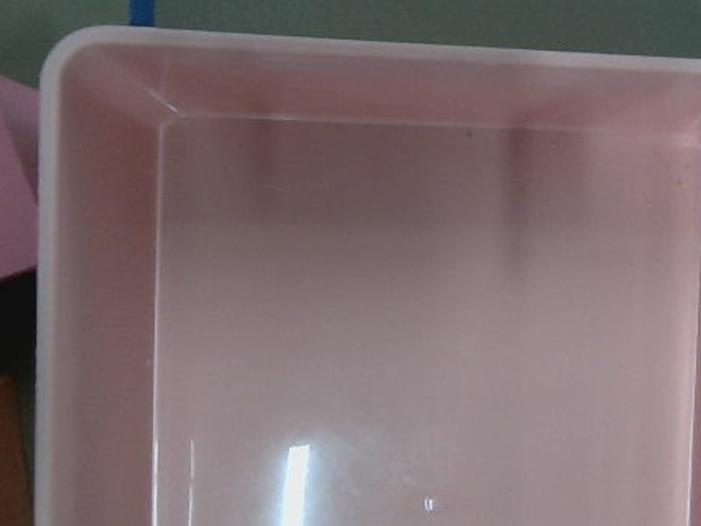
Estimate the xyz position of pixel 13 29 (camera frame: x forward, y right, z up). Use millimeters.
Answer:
(270, -125, 87)

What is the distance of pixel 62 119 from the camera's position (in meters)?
0.18

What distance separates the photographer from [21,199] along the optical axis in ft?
0.72

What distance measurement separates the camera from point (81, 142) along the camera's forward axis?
7.70 inches

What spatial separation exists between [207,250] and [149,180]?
3.4 centimetres

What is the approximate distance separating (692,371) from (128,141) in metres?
0.24

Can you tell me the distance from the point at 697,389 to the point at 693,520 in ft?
0.18

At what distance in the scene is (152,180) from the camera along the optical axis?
10.88 inches

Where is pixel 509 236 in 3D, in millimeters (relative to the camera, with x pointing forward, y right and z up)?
(293, 64, 11)

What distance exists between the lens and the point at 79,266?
0.652 feet

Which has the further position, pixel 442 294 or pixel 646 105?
pixel 442 294

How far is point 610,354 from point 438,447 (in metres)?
0.08

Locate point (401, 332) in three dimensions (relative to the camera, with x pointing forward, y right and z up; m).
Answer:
(0.293, 0.021, -0.028)

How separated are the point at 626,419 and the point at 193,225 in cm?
19.5

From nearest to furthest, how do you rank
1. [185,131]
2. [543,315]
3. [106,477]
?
[106,477] → [185,131] → [543,315]

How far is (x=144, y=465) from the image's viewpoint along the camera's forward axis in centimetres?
28.0

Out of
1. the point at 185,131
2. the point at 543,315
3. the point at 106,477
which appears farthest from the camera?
the point at 543,315

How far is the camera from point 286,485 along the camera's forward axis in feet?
0.97

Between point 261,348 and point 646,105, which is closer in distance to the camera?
point 646,105

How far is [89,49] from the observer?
17.8 cm

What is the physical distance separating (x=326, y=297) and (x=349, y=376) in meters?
0.03

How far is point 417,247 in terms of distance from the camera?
290mm
